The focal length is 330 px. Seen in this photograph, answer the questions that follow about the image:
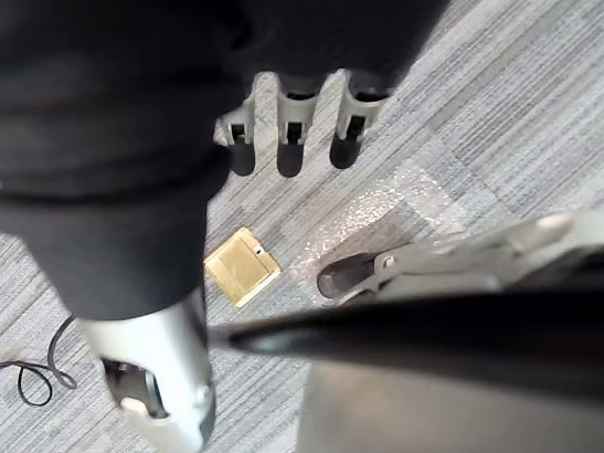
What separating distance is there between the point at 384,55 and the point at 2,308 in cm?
82.4

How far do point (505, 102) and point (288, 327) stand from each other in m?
0.61

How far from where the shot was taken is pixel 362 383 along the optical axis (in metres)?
0.13

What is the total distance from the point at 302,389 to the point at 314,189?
33.9 cm

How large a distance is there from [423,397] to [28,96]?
127 millimetres

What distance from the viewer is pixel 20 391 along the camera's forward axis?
0.59m

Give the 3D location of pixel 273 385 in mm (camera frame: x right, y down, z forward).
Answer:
(-50, 270, 564)

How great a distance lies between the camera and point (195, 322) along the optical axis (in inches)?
2.56

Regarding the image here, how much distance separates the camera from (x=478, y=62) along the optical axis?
0.56 m

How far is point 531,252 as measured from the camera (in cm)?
11.9

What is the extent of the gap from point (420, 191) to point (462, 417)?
49.0 centimetres

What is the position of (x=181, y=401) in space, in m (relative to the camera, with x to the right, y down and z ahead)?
(-0.025, 0.037, 0.068)

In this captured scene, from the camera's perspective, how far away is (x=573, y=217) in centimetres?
13.6

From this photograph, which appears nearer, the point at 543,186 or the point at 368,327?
the point at 368,327

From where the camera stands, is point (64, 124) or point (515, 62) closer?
point (64, 124)

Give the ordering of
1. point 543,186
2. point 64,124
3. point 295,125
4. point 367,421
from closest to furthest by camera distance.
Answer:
point 64,124 → point 367,421 → point 295,125 → point 543,186

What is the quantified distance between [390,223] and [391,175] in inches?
3.17

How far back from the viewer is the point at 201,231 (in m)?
0.06

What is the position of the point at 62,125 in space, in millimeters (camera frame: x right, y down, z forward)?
(-28, -12, 37)

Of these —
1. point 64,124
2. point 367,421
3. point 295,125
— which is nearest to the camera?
point 64,124

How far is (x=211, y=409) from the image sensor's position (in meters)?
0.08

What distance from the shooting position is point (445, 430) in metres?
0.11

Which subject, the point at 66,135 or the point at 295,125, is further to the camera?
the point at 295,125
